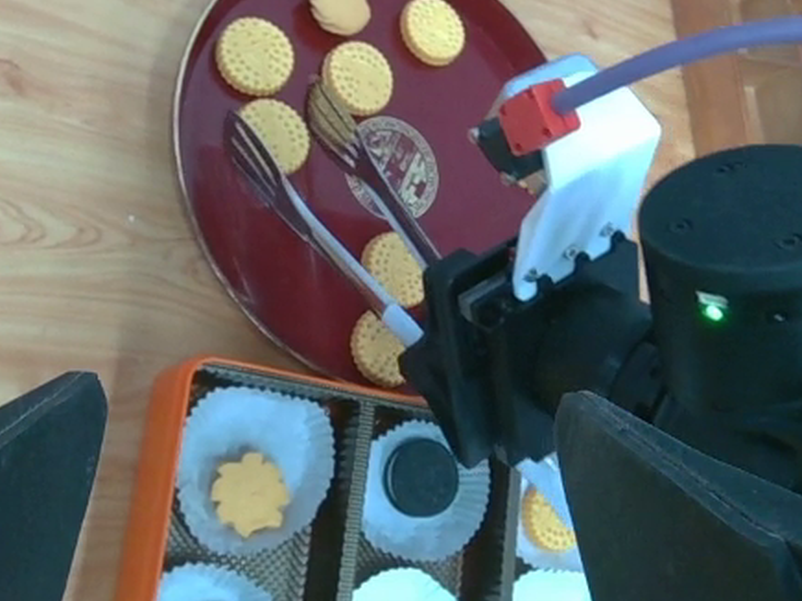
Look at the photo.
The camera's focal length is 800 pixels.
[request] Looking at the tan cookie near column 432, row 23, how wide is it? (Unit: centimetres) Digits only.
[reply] 5.0
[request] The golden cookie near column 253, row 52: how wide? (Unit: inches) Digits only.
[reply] 1.8
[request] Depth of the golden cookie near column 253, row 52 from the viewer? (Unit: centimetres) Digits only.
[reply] 47.5
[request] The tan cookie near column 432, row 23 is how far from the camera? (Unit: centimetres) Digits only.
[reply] 53.9
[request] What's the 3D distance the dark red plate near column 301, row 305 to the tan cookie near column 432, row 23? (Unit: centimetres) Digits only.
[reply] 22.0
